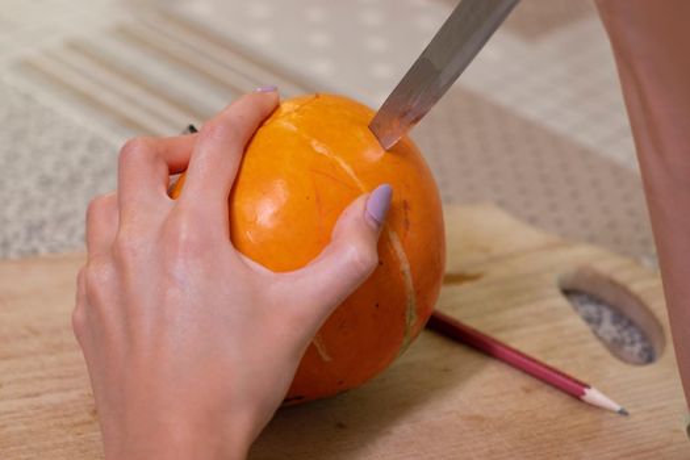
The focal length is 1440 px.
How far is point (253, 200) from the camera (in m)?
0.631
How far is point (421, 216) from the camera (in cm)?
65.8
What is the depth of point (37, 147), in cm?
98.6
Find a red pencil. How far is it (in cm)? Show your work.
Location: (521, 362)
Edge pixels: (431, 317), (626, 412)
Apparent span = √((626 − 431)² + (412 − 317)²) = 217 px
Actual span ≈ 11.0 cm
Depth = focal length × actual span / apparent span = 1440 × 11.0 / 217 = 73.0 cm
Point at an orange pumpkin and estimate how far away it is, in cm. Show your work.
Location: (308, 216)
Edge pixels: (300, 97), (384, 368)
Apparent span = √((384 − 300)² + (368 − 97)²) = 284 px
Actual span ≈ 12.7 cm
Depth = focal length × actual span / apparent span = 1440 × 12.7 / 284 = 64.4 cm
